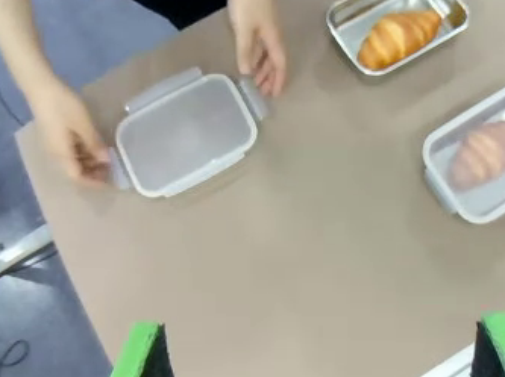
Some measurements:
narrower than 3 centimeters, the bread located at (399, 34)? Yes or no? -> no
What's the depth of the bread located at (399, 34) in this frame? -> 73.1 centimeters
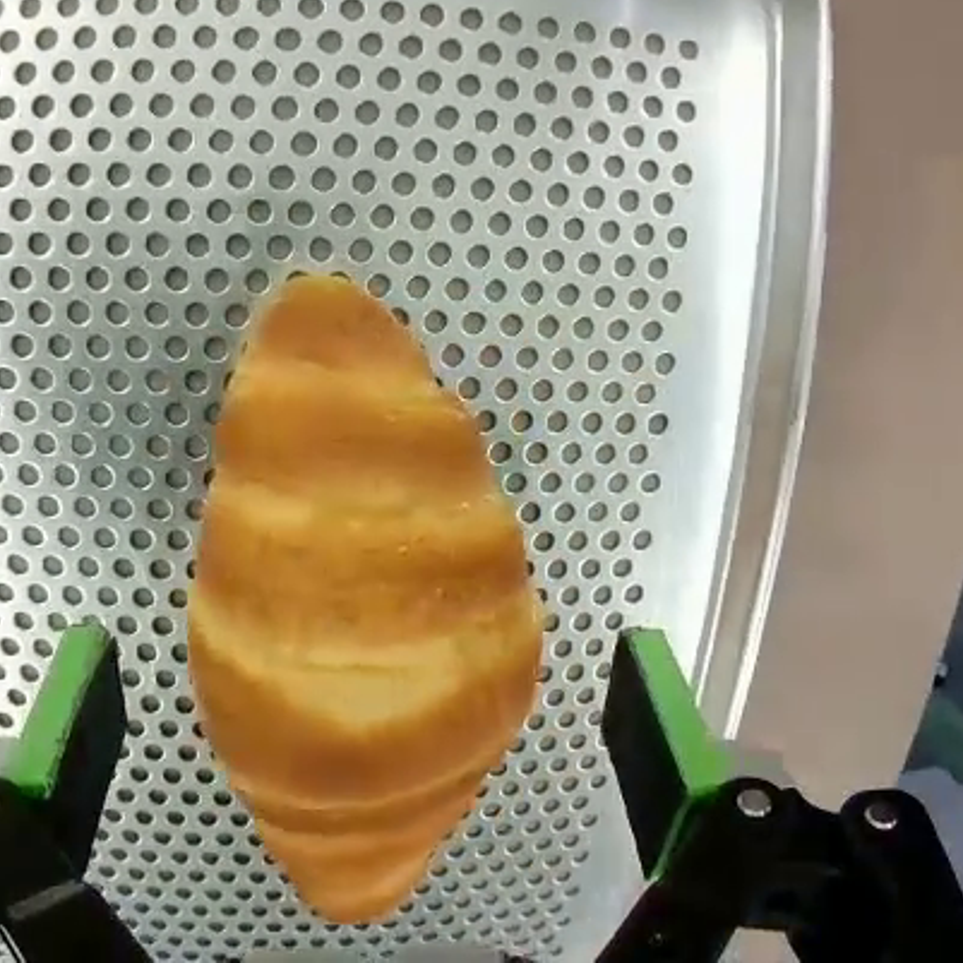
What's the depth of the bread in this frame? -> 14.1 centimeters
